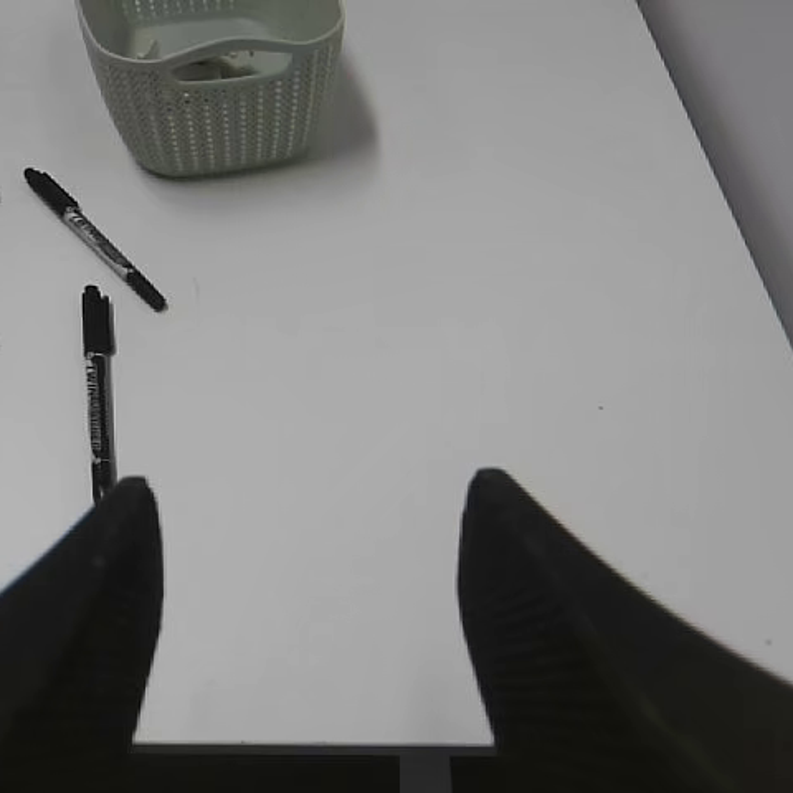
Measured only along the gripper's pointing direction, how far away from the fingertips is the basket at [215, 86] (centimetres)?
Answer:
Roughly 37.6 cm
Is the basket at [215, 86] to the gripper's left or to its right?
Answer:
Left
